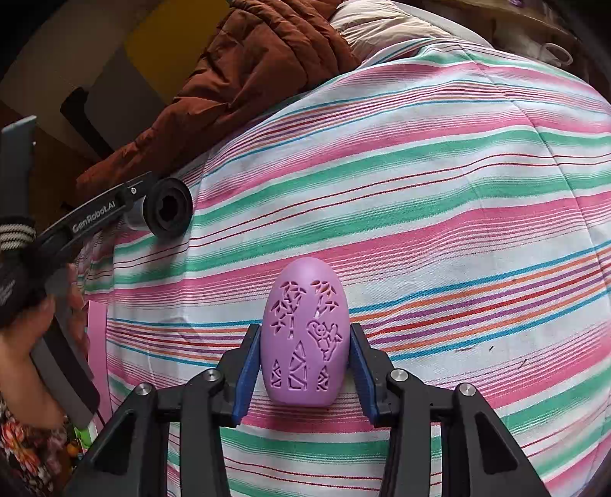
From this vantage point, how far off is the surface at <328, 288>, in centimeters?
Roughly 10.8 cm.
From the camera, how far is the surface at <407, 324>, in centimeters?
Looks like 10.9 cm.
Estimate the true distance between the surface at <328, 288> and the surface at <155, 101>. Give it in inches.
I get 35.4 in.
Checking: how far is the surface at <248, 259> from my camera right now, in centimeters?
16.7 cm, roughly.
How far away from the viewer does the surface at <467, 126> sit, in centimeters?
Looks like 13.2 cm.
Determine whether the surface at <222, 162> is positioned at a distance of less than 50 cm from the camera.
yes
